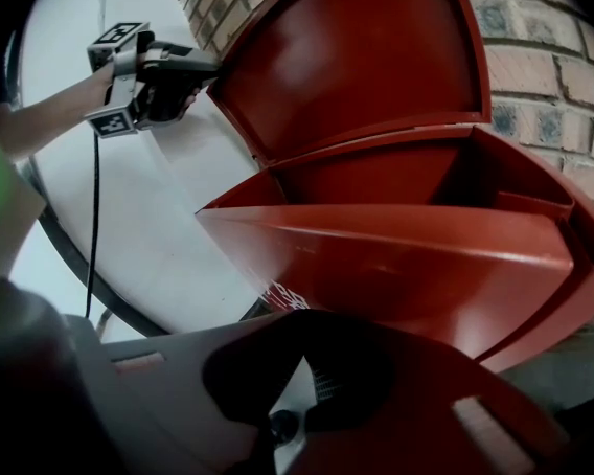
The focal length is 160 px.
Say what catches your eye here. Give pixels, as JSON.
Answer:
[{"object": "brick wall", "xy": [558, 62]}, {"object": "red metal box", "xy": [411, 250]}]

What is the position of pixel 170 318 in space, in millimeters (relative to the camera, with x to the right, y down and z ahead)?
(-407, 260, 403)

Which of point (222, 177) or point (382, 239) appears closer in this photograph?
point (382, 239)

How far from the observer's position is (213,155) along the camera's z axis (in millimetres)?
329

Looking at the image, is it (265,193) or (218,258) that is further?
(218,258)

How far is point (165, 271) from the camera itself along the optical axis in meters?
0.37

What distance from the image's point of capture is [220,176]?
35.4 cm

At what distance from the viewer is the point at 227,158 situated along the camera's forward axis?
0.34 m

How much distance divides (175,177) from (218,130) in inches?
5.94

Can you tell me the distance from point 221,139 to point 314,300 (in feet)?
1.31

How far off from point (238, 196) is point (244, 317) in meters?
0.51

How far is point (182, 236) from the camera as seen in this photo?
1.228 feet

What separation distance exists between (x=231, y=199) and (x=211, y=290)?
1.147ft

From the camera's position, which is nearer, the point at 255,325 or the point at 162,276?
the point at 255,325

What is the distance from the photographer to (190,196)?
13.60 inches

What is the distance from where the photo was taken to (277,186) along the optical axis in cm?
33.4

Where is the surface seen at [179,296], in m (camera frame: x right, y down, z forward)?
(-0.363, 0.181, 0.410)

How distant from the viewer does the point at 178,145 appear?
288 mm
